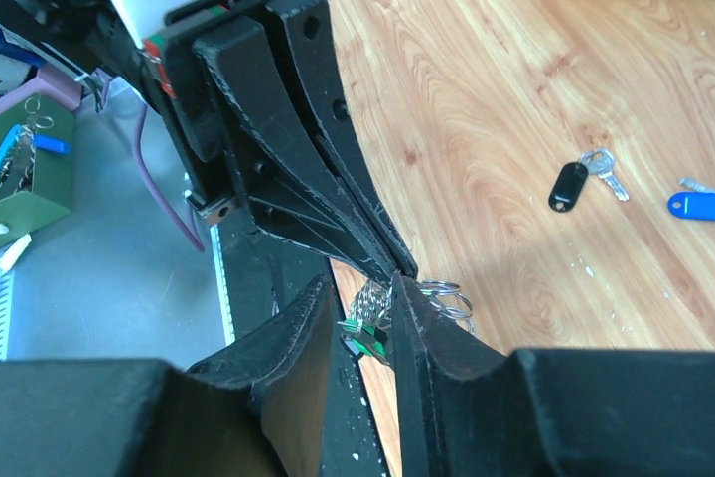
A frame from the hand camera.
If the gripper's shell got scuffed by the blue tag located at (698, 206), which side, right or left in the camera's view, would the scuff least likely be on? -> Left
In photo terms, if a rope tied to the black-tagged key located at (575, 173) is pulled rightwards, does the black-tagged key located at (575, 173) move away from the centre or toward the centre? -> Away from the centre
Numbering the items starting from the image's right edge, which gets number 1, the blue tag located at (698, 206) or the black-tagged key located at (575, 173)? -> The blue tag
